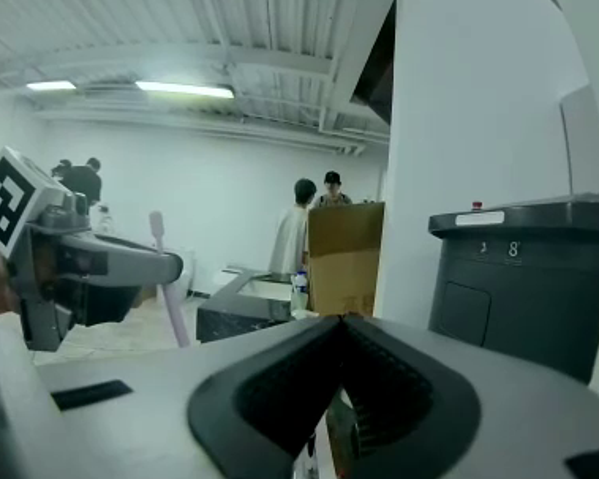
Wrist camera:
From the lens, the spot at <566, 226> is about 0.22 metres away.
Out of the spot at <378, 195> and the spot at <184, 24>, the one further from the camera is the spot at <378, 195>.
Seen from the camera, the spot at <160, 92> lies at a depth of 2.89 metres.
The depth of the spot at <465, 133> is 0.79 metres.
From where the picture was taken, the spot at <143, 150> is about 3.47 metres away.
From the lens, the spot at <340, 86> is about 1.98 metres away.
